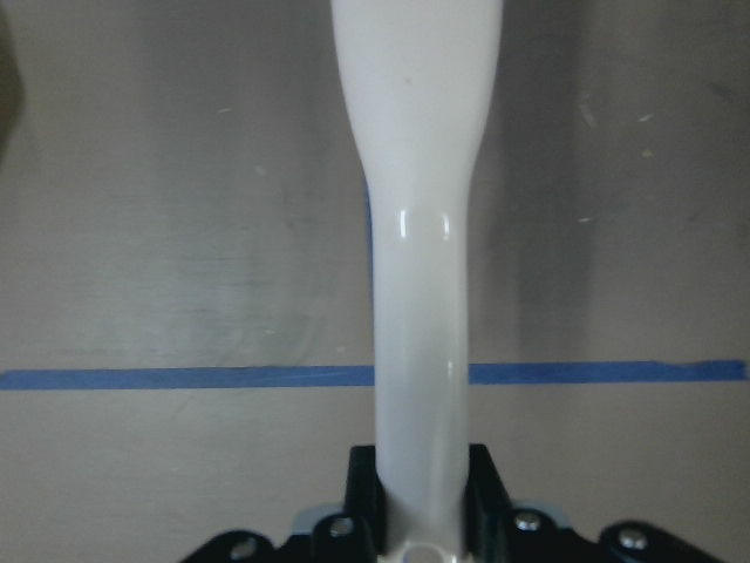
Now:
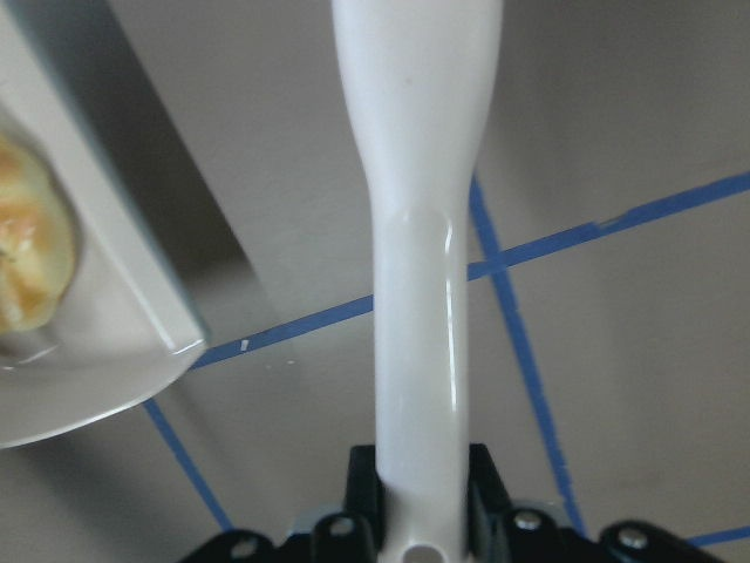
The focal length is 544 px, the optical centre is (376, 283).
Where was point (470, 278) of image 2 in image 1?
out of view
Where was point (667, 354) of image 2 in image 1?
[46, 532]
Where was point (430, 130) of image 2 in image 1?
moved
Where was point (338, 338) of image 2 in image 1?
out of view
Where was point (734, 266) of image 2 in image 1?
[111, 458]
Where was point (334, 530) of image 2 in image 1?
on the gripper
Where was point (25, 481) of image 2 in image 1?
out of view
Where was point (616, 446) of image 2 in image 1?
out of view
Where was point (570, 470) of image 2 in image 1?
out of view
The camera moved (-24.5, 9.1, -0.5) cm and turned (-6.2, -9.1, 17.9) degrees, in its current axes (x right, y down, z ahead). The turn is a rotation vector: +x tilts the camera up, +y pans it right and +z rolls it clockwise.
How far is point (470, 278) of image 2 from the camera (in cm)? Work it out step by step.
Match in image 1: out of view, so can't triangulate
Depth by eye ≈ 30.2 cm
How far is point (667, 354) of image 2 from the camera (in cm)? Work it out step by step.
Match in image 1: (46, 532)
Lens distortion: small
With the camera's turn undone = (46, 532) rotated by (6.2, 9.1, -17.9) degrees = (237, 517)
Shift in x = 237 - 667 = -430 px
Pixels from centre = 237 - 376 = -139 px
Depth = (focal length × move right - pixels from centre × move ahead) / shift = (544 × (-24.5) - (-139) × (-0.5)) / (-430) = (-13328 - 69.5) / (-430) = -13397.5 / (-430) = 31.2 cm
